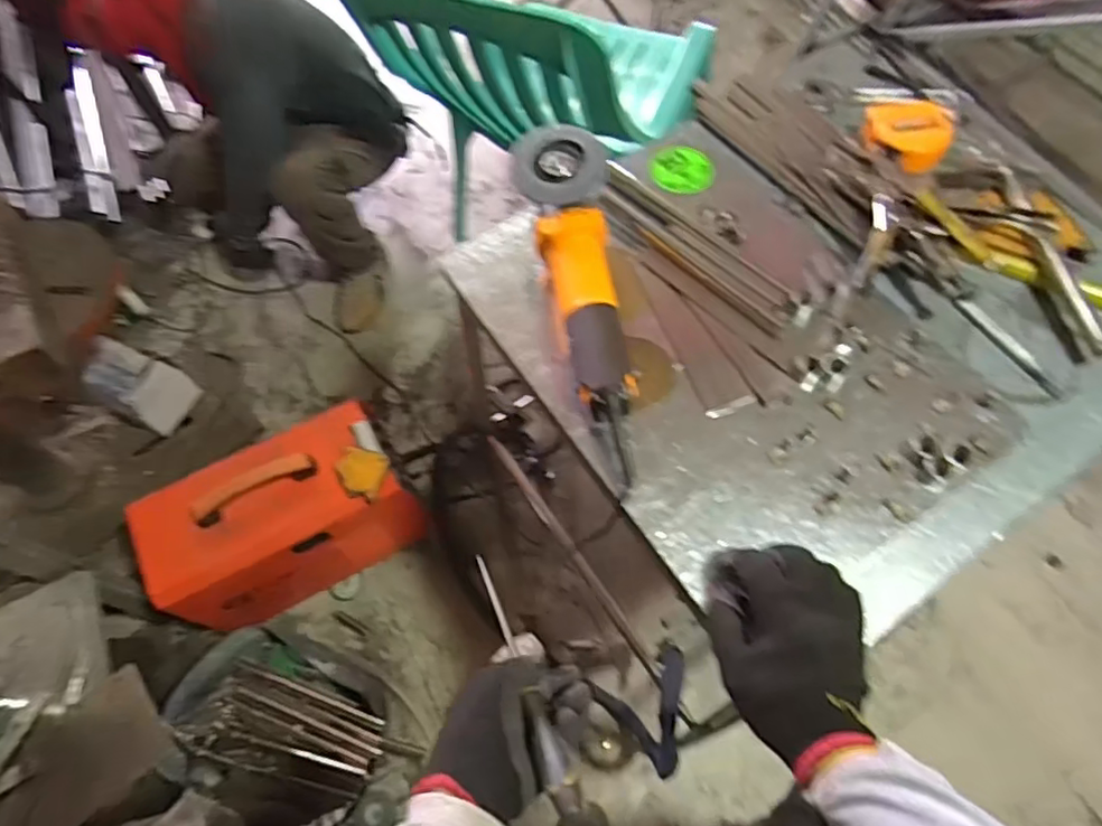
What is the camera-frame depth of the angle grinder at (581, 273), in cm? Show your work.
Opposite edges: (562, 125), (596, 421)
Physical span across the line of sight ≈ 29.6 cm
Span in the image = sqrt((596 - 562)^2 + (421 - 125)^2) = 298 px
Focal length ≈ 680 px
Depth = focal length * physical span / span in the image = 680 * 29.6 / 298 = 67.5 cm
